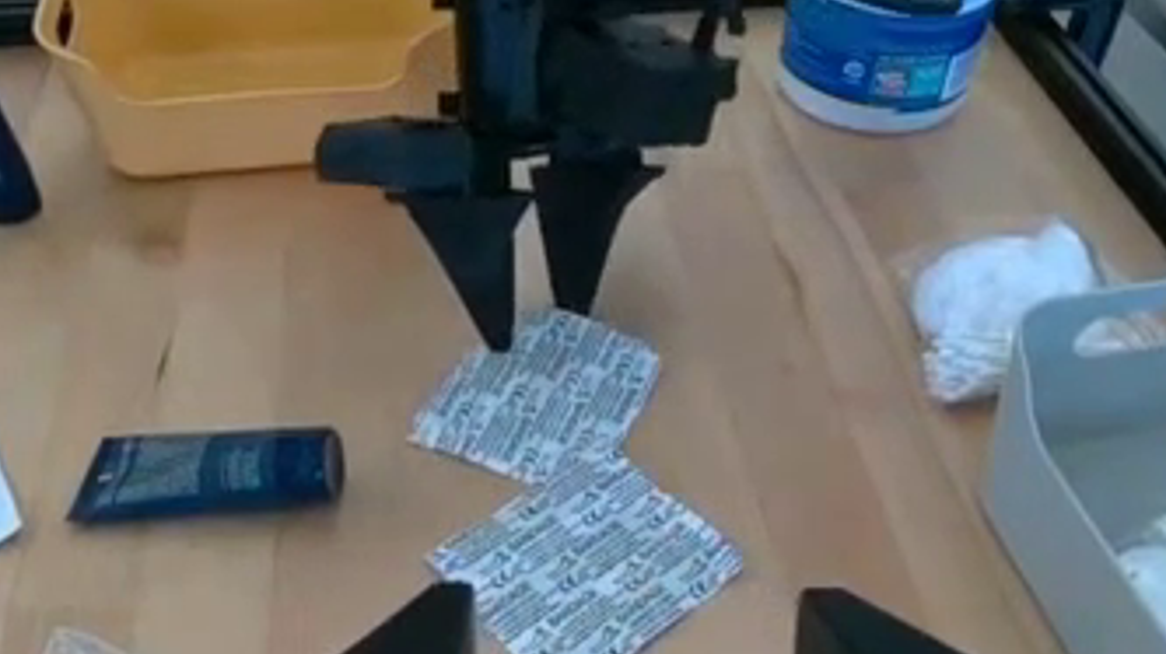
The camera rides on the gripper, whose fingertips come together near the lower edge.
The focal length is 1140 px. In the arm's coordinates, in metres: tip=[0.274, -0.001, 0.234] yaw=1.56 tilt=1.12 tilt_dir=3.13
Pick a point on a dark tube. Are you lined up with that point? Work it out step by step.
Dark tube: at (208, 473)
Where the gripper would land if lowered vertically: below the picture
Gap right in the picture ≈ -0.137 m
Gap up in the picture ≈ 0.226 m
Picture right, in the arm's axes = (cos(yaw), sin(yaw)) = (cos(1.56), sin(1.56)) = (0.011, 1.000)
Picture up, in the arm's axes = (-sin(yaw), cos(yaw)) = (-1.000, 0.011)
Move = gap right × picture right + gap up × picture up = -0.137 × (0.011, 1.000) + 0.226 × (-1.000, 0.011) = (-0.228, -0.135) m
Goal = tip + move = (0.274, -0.001) + (-0.228, -0.135) = (0.046, -0.136) m
Length of the move = √((-0.228)² + (-0.135)²) = 0.265 m
Lined up (within 0.02 m)? 0.265 ≥ 0.02, so no
